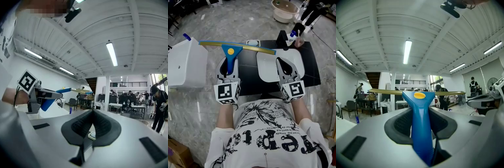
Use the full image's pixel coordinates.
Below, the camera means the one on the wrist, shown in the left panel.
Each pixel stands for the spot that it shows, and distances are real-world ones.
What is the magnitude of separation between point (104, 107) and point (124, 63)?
2.856m

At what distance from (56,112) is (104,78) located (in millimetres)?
5027

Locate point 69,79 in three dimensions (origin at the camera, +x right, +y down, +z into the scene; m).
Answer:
(-1.565, -0.481, 5.422)

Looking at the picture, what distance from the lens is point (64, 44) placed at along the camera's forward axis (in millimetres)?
1844

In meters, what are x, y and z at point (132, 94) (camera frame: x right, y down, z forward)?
(2.820, 0.620, 2.031)

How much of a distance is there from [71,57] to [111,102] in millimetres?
3787

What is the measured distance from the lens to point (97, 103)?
2.764 m

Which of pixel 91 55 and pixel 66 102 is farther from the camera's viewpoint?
pixel 66 102

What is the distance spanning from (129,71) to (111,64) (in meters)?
1.388

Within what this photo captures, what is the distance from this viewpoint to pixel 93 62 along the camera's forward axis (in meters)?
2.507

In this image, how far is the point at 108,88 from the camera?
9.956ft

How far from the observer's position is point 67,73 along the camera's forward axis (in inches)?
196.81

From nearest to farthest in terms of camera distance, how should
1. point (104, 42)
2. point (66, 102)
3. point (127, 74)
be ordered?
point (104, 42)
point (127, 74)
point (66, 102)

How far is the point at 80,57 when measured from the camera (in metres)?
2.555

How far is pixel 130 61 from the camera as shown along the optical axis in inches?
67.95

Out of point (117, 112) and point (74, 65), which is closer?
point (117, 112)

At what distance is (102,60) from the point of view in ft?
7.940
